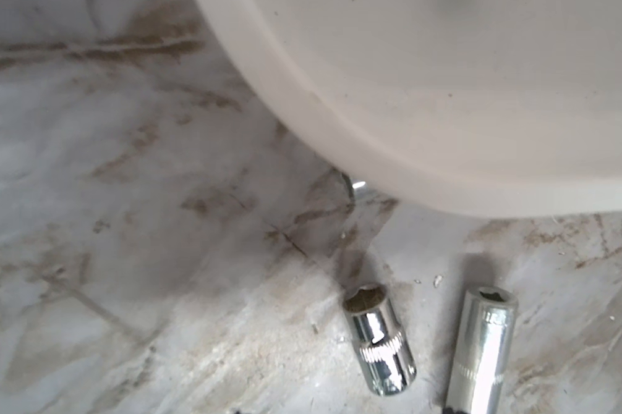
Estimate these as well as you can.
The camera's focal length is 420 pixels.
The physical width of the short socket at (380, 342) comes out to 1.5 centimeters.
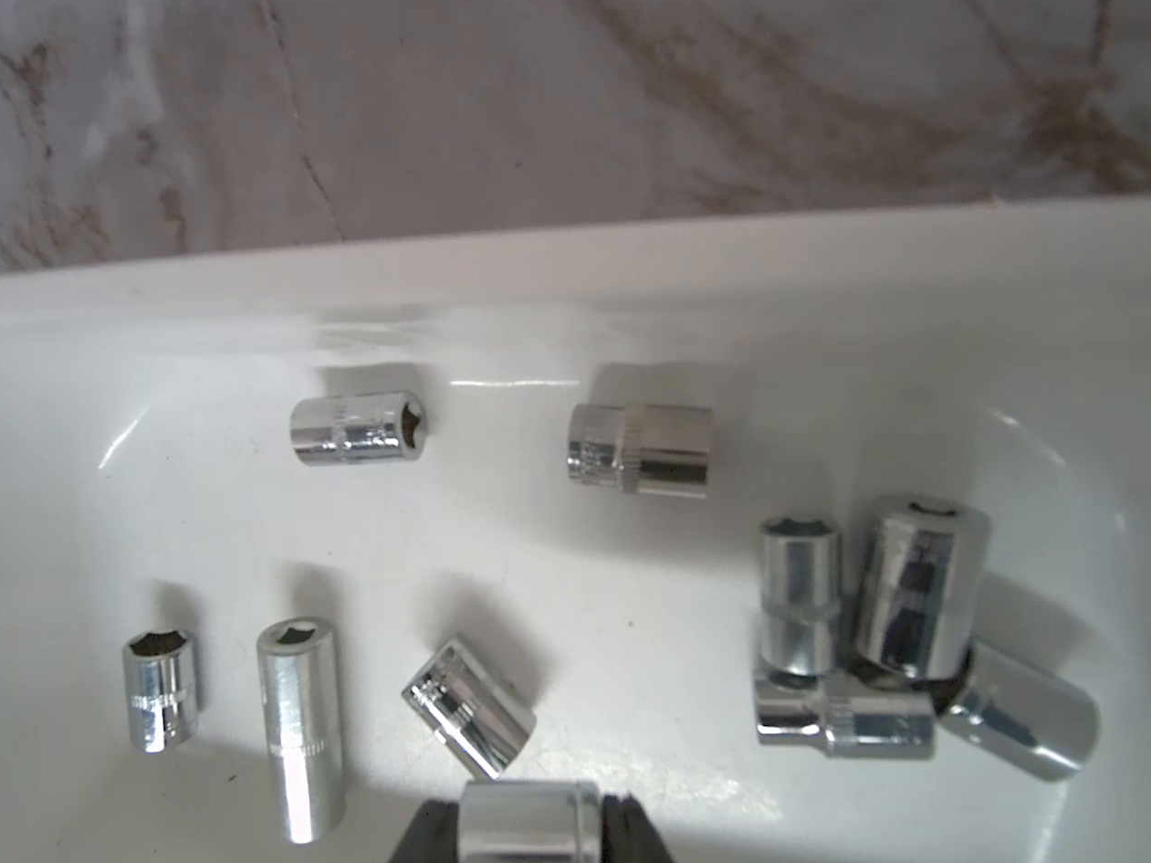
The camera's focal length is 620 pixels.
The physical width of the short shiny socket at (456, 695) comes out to 1.9 centimeters.
